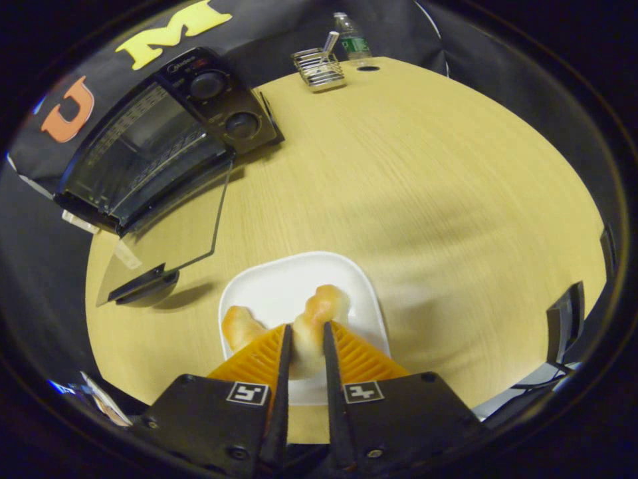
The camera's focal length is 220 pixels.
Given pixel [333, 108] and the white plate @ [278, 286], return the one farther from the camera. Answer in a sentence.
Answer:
For pixel [333, 108] versus the white plate @ [278, 286], the deeper object is pixel [333, 108].
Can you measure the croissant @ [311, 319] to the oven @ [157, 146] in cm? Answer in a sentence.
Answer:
The actual distance between the croissant @ [311, 319] and the oven @ [157, 146] is close to 47.4 centimetres.
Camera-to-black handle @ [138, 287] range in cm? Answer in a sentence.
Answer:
The black handle @ [138, 287] appears at a camera distance of 15.1 centimetres.
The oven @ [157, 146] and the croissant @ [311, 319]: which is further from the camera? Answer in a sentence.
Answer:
Comparing how far the oven @ [157, 146] and the croissant @ [311, 319] are from the camera, the farther is the oven.
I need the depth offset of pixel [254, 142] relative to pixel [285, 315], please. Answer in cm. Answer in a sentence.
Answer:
Pixel [254, 142] is farther from the camera than pixel [285, 315] by 7.1 centimetres.
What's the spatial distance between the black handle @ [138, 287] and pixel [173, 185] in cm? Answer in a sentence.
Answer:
The distance of the black handle @ [138, 287] from pixel [173, 185] is about 18.3 centimetres.
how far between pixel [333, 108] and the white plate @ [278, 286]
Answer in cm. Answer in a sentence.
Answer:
Pixel [333, 108] and the white plate @ [278, 286] sit about 30.3 centimetres from each other.
